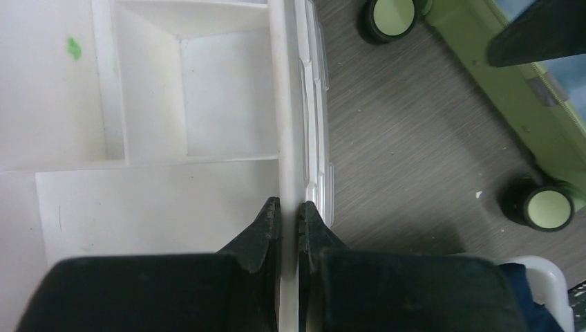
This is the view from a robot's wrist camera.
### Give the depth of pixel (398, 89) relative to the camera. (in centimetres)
37.5 centimetres

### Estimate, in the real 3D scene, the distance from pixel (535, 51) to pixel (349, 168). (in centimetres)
25.9 centimetres

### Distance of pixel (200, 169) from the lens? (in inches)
8.3 inches

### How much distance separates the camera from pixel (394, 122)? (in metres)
0.382 metres

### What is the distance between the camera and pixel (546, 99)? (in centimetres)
26.9 centimetres

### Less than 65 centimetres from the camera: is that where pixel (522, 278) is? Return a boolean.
true

